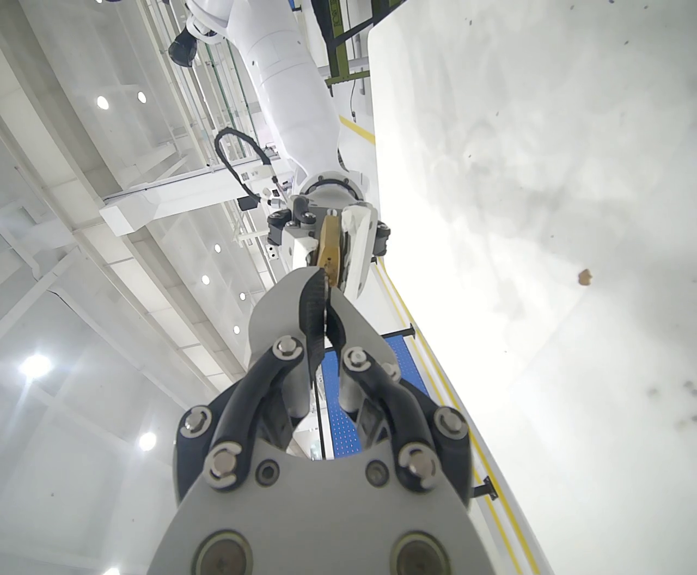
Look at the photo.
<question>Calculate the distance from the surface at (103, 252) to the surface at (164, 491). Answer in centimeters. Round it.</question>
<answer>329 cm</answer>
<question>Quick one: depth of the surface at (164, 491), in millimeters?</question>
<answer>3345 mm</answer>
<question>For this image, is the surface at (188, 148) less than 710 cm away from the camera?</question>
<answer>yes</answer>
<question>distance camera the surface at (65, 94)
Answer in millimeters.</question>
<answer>3084 mm</answer>
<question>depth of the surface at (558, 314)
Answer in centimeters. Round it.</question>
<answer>22 cm</answer>
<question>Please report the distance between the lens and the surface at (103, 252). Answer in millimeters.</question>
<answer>3172 mm</answer>
